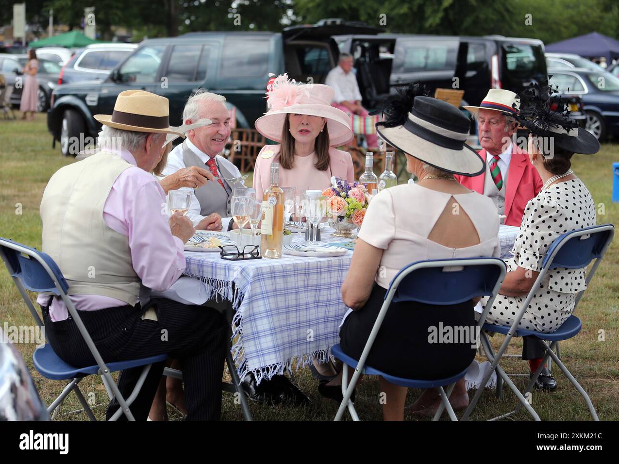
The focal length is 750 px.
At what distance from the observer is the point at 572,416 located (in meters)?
3.96

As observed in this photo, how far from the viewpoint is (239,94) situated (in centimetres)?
1098

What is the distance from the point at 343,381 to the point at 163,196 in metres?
1.07

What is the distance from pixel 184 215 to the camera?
11.3 ft

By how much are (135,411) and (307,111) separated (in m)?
2.19

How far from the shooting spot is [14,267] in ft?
10.3

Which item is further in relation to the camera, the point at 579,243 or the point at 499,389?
the point at 499,389

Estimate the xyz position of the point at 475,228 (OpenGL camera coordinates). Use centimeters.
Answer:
(66, 1, -299)

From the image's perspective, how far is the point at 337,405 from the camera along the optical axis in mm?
4031

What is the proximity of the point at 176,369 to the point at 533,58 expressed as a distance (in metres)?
11.0

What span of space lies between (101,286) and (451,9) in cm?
2065

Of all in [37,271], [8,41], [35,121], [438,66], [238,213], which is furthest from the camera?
[8,41]

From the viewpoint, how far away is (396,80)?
12638mm

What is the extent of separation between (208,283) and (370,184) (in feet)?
4.19

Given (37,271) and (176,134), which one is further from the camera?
(176,134)

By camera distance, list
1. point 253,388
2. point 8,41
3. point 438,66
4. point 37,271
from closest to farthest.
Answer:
point 37,271 → point 253,388 → point 438,66 → point 8,41

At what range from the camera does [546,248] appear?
11.3 ft

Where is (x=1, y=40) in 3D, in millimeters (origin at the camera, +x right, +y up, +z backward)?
(-25251, 15752, -61947)

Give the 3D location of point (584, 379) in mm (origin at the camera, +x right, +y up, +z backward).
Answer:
(1634, -876, -4486)

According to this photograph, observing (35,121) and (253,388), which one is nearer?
(253,388)

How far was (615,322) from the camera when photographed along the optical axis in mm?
5411

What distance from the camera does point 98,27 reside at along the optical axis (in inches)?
1274
